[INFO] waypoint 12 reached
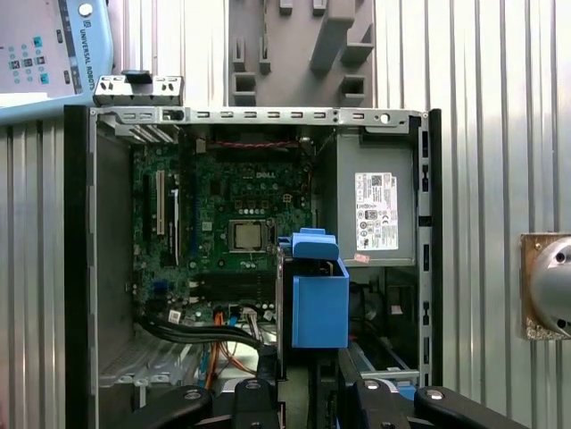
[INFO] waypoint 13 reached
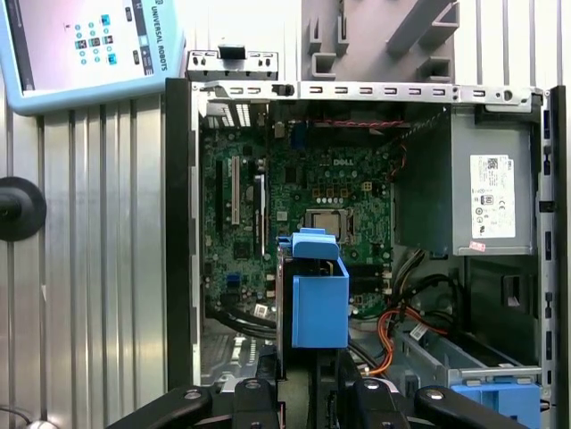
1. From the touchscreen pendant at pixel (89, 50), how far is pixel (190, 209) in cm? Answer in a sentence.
The segment joining the touchscreen pendant at pixel (89, 50) and pixel (190, 209) has a length of 29.5 centimetres.
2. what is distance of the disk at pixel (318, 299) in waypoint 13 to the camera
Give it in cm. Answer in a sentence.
From the lens, the disk at pixel (318, 299) in waypoint 13 is about 12.1 centimetres away.
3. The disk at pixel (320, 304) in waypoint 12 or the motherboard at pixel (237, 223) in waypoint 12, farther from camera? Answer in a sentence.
Out of the disk at pixel (320, 304) in waypoint 12 and the motherboard at pixel (237, 223) in waypoint 12, the one further from the camera is the motherboard.
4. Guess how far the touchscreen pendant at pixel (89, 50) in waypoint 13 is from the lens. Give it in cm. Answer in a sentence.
The range from the camera to the touchscreen pendant at pixel (89, 50) in waypoint 13 is 43.6 centimetres.
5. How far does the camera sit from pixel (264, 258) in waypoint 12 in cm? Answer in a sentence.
From where the picture was taken, pixel (264, 258) in waypoint 12 is about 48.5 centimetres away.
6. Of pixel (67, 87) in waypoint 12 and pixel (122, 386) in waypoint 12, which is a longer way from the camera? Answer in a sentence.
Comparing pixel (67, 87) in waypoint 12 with pixel (122, 386) in waypoint 12, the object at greater depth is pixel (67, 87) in waypoint 12.
